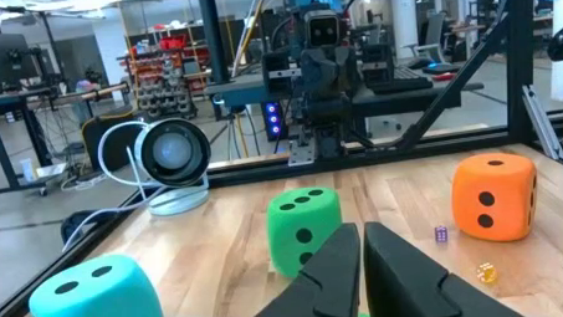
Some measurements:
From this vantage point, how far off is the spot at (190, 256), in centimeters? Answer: 53.4 cm
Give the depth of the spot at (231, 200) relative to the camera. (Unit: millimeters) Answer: 707 mm
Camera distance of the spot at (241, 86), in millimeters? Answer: 1157 mm
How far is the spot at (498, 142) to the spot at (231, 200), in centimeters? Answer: 50.6 cm
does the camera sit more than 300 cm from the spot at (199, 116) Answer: yes
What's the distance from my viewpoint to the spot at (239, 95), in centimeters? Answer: 114.6 cm
